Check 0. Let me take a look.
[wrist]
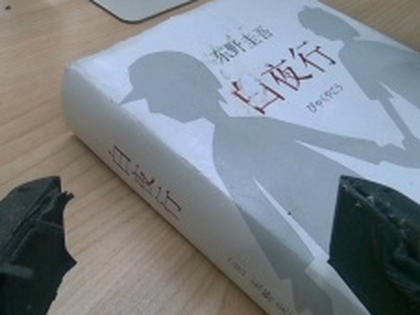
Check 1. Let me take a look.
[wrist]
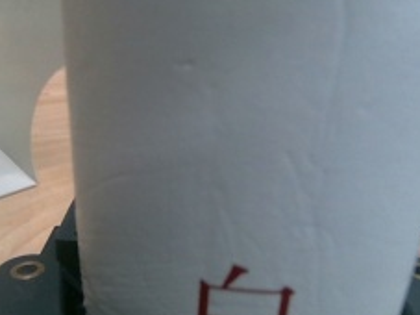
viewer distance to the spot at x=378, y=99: 48 mm
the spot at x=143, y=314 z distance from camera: 59 mm
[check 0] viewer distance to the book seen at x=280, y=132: 155 mm
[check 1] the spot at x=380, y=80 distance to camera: 47 mm
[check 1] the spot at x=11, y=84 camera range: 293 mm
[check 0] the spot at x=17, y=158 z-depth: 167 mm
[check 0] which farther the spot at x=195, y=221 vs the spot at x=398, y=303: the spot at x=195, y=221
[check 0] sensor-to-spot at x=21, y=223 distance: 72 mm
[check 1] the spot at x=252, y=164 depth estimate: 50 mm
